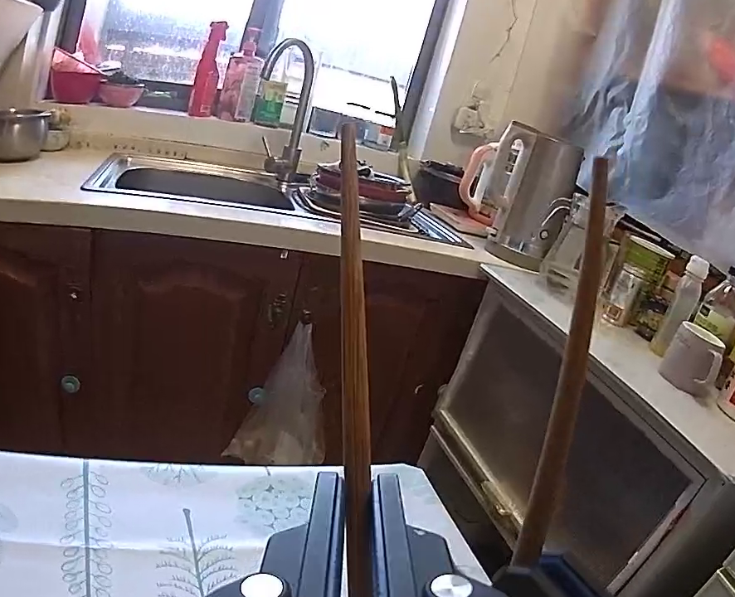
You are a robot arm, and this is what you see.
Input: The spot at pixel (224, 274) nearer to the lens than the spot at pixel (708, 495)? (yes/no)
Output: no
Input: Which one is more distant from the lens: the spot at pixel (725, 256) or the spot at pixel (17, 538)?
Output: spot at pixel (725, 256)
Input: what depth is the spot at pixel (489, 536) at
[mm] Leave out the unit.
Output: 944
Input: Give me the range from the camera to the spot at pixel (635, 311). [mm] Leave out the unit.
Output: 915
Input: Guess how far the spot at pixel (12, 384) is from the lens. [mm] Leave out the unit.
Output: 766
Input: Give an estimate of the distance between the spot at pixel (224, 274) and the spot at pixel (708, 495). [mm] Leave out the unit.
Output: 807
